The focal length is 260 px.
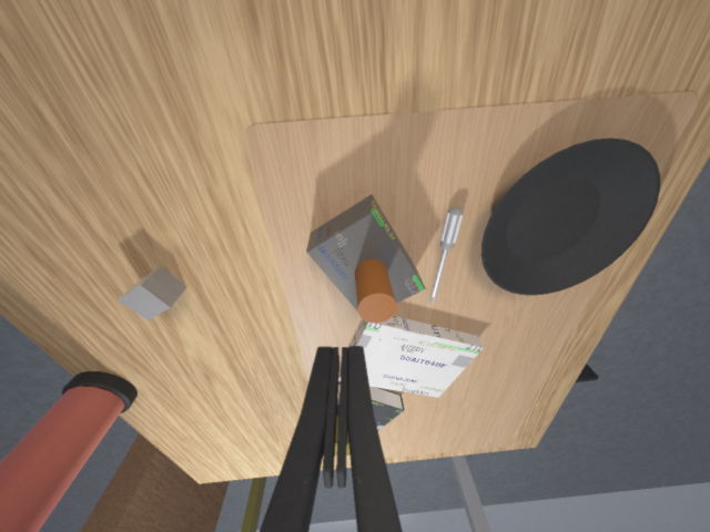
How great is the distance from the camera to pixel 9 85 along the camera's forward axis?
0.20 meters

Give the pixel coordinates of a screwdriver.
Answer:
(447, 242)

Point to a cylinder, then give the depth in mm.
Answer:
(374, 292), 210 mm

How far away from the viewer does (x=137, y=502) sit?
3.896 ft

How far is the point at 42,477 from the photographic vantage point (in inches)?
11.54

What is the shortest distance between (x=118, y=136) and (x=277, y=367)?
1.108 ft

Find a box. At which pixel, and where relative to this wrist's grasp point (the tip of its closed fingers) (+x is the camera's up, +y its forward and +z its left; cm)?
(359, 245), offset (5.2, 14.9, -1.0)

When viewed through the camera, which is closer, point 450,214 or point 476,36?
point 476,36

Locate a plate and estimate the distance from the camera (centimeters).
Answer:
[570,216], 28.4 centimeters

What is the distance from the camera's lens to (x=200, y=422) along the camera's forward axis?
0.48 m

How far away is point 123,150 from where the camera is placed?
0.758 ft

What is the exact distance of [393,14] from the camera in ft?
0.63

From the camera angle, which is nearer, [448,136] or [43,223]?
[448,136]

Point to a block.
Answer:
(153, 294)

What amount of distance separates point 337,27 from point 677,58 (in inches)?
11.14

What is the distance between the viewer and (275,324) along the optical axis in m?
0.35

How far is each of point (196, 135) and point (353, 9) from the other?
6.35 inches

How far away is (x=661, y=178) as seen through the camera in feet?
0.89

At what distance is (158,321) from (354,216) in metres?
0.30

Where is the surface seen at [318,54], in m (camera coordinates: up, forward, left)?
(0.166, 0.202, 0.028)

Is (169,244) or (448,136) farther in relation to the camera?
(169,244)

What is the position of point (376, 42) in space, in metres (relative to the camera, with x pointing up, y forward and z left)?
(0.173, 0.200, -0.017)
